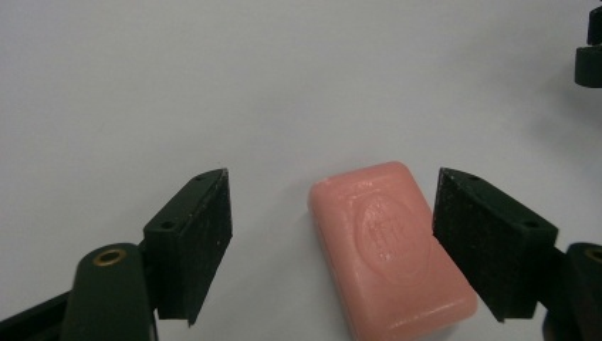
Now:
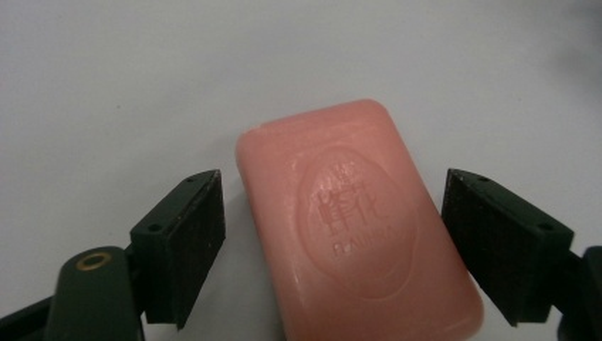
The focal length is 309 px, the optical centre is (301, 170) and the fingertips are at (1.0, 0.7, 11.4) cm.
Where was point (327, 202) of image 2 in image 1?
[373, 227]
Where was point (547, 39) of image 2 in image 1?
[521, 111]
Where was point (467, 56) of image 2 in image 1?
[463, 126]
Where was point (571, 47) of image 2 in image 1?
[542, 118]
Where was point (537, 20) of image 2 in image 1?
[514, 97]
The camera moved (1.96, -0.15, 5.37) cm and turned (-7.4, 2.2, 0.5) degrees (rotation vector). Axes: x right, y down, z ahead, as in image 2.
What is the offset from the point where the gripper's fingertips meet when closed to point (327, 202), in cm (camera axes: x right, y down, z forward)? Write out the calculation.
Same point in image 1: (373, 227)
Lens distortion: small
Without the rotation = (373, 227) rotated by (7.4, -2.2, -0.5) degrees = (360, 186)
Parallax in x = 360 − 327 = 33 px
Pixels from centre = 360 − 301 = 59 px
Depth = (focal length × move right − pixels from centre × move ahead) / parallax = (309 × 1.96 − 59 × 5.37) / 33 = (605.64 − 316.83) / 33 = 288.81 / 33 = 8.8 cm
Right of the camera = (x − centre x) × depth / focal length = (327 − 301) × 8.8 / 309 = 0.7 cm
Down from the camera = (y − centre y) × depth / focal length = (202 − 170) × 8.8 / 309 = 0.9 cm
From the fingertips = (right, down, depth) − fingertips = (0.7, 0.9, 8.8) − (1.0, 0.7, 11.4) = (-0.3, 0.2, -2.6) cm
If I closed now, would that point be between the fingertips? maybe
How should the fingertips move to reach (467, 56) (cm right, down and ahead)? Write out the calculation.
Same point in image 1: (463, 126)
Lens distortion: small
Without the rotation = (463, 126) rotated by (7.4, -2.2, -0.5) degrees = (452, 84)
Parallax in y = 84 − 56 = 28 px
Pixels from centre = 84 − 170 = -86 px
Depth = (focal length × move down − pixels from centre × move ahead) / parallax = (309 × (-0.15) − (-86) × 5.37) / 28 = (-46.35 − (-461.82)) / 28 = 415.47 / 28 = 14.8 cm
Right of the camera = (x − centre x) × depth / focal length = (467 − 301) × 14.8 / 309 = 8.0 cm
Down from the camera = (y − centre y) × depth / focal length = (56 − 170) × 14.8 / 309 = -5.5 cm
From the fingertips = (right, down, depth) − fingertips = (8.0, -5.5, 14.8) − (1.0, 0.7, 11.4) = (7.0, -6.2, 3.4) cm
If I closed now, would that point be between the fingertips? no
